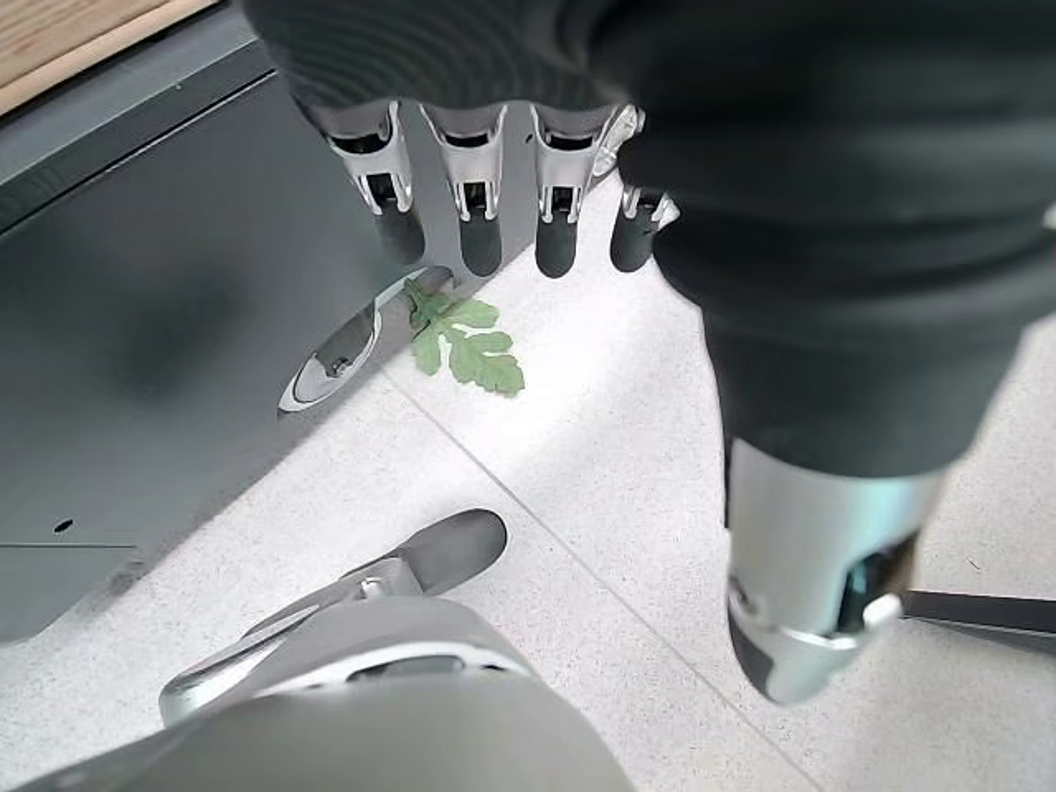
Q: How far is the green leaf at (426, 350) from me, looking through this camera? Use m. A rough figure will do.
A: 0.65 metres
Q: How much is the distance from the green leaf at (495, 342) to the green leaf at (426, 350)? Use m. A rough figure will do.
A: 0.09 metres
